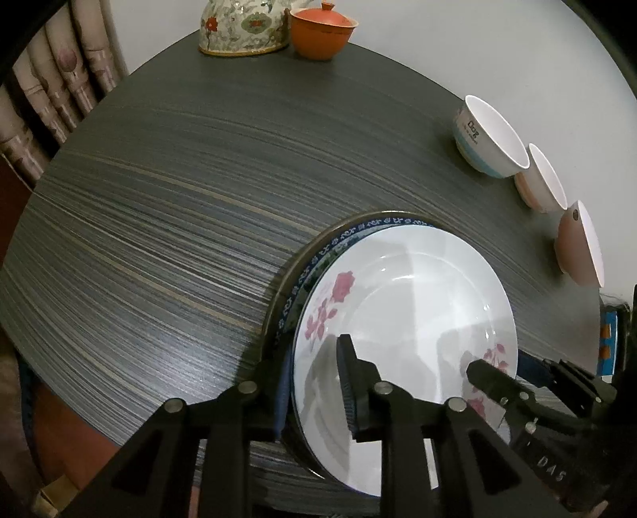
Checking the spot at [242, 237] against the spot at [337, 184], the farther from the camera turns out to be the spot at [337, 184].
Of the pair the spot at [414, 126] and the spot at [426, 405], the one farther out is the spot at [414, 126].
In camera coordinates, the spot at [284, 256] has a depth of 7 inches.
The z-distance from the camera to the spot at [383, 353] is 6 inches.
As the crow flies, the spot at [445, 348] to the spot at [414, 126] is 10 inches.
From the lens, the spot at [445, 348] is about 6 inches away.
